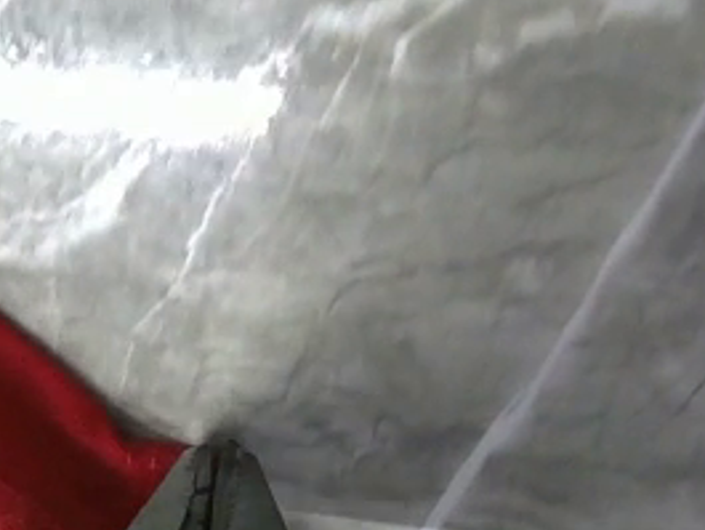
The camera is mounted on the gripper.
At what distance from the camera does the spot at pixel (198, 195) appear in millimetres? Reply in plain English. Maybe 128 millimetres.
Give me the direct distance from the spot at pixel (655, 166) to the spot at pixel (198, 195). Use millimetres. Reply in plain English. Around 53 millimetres.
the spot at pixel (195, 6) further from lens than the spot at pixel (200, 422) No
What distance separates the spot at pixel (655, 166) from the camera in millimetres? Reply in plain English. Looks like 118 millimetres.
What's the depth of the spot at pixel (645, 254) in this frame in millimetres? Reply in plain English. About 123 millimetres.
How far into the scene is the spot at pixel (43, 107), counting from the camera in millimetres? Reply in plain English. Roughly 126 millimetres.
